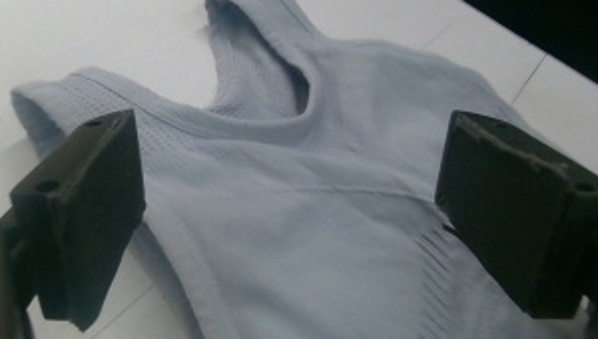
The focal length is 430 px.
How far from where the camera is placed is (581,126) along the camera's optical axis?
1.359ft

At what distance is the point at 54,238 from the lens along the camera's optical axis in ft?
0.230

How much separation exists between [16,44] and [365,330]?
276 mm

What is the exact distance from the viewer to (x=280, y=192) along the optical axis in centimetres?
26.2

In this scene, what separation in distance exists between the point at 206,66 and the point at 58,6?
0.113m

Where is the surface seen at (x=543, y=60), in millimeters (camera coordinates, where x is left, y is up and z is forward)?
(-247, 110, 463)

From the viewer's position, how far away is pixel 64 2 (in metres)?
0.302

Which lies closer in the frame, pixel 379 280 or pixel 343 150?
pixel 379 280

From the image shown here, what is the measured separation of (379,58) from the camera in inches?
13.21

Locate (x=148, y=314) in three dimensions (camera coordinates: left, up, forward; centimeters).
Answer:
(7.2, -6.9, 20.0)

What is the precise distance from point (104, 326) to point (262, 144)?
0.441ft

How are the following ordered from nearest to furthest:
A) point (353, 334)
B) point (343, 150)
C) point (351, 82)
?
point (353, 334) < point (343, 150) < point (351, 82)

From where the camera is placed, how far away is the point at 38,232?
0.069 metres

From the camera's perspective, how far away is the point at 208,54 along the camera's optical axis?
12.58 inches

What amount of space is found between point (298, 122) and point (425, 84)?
123 mm

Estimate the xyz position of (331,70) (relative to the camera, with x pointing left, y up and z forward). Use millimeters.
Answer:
(-24, 73, 324)

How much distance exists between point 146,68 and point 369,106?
157mm

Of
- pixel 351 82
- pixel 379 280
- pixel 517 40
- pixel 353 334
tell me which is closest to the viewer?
pixel 353 334

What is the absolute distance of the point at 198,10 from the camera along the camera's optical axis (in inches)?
13.58

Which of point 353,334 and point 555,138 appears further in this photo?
point 555,138

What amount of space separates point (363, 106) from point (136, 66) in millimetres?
160

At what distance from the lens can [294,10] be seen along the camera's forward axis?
1.136 ft

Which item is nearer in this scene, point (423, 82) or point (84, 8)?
point (84, 8)
